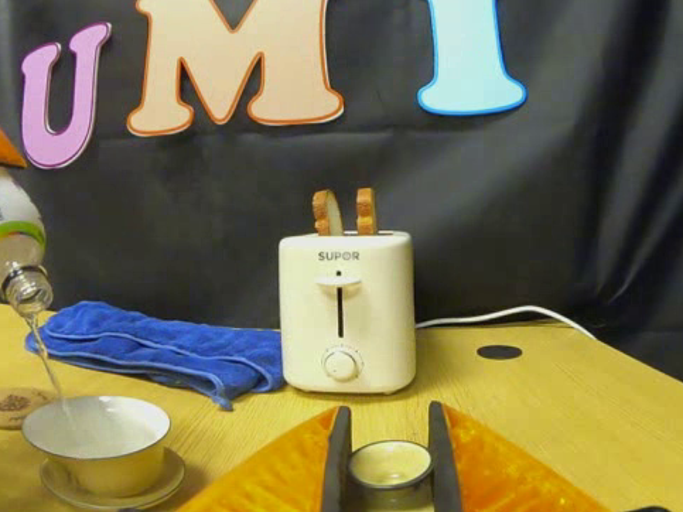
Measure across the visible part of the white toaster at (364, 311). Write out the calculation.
Physical size: about 13.2 cm
Opposite edges: (280, 315), (412, 310)
Apparent size = sqrt((412 - 280)^2 + (315 - 310)^2) = 132 px
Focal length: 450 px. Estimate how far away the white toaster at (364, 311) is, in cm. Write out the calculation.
Distance = focal length * physical size / apparent size = 450 * 13.2 / 132 = 45.0 cm
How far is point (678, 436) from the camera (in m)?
0.26
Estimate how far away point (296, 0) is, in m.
0.79
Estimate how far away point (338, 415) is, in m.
0.14
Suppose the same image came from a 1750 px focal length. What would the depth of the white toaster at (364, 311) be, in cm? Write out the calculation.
Distance = focal length * physical size / apparent size = 1750 * 13.2 / 132 = 175.0 cm
